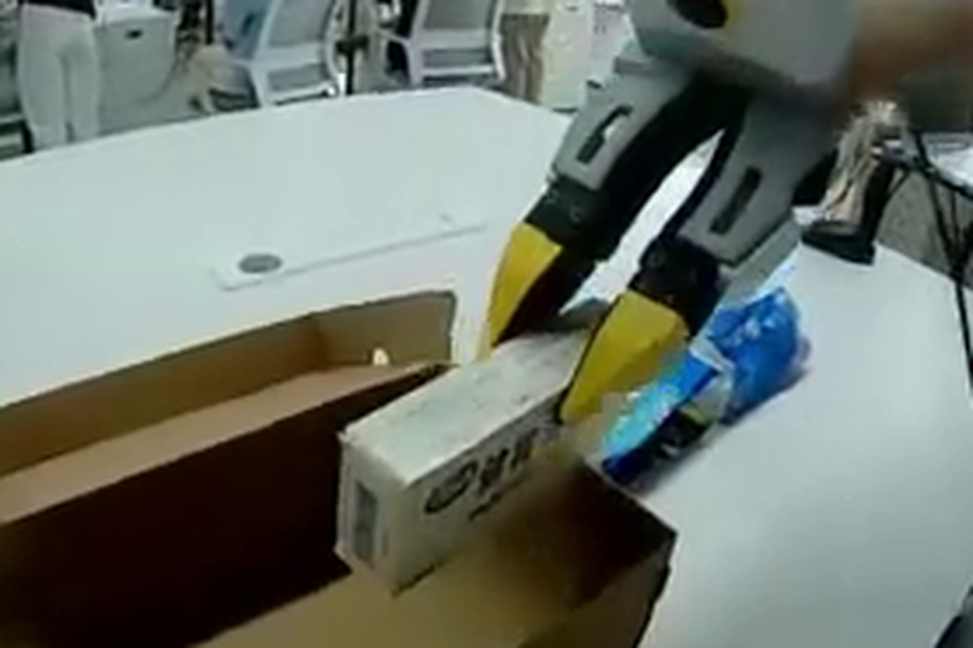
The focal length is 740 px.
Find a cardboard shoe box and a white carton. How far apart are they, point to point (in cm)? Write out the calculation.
Cardboard shoe box: at (127, 527), depth ≈ 29.0 cm
White carton: at (439, 457), depth ≈ 19.9 cm
Gap across the image ≈ 14.8 cm
Depth gap = 29.0 - 19.9 = 9.1 cm
Distance = √(gap across the image² + depth gap²) = √(14.8² + 9.1²) = 17.4 cm
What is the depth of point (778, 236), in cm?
21.8
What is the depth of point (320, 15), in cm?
262.1
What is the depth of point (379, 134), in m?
1.046
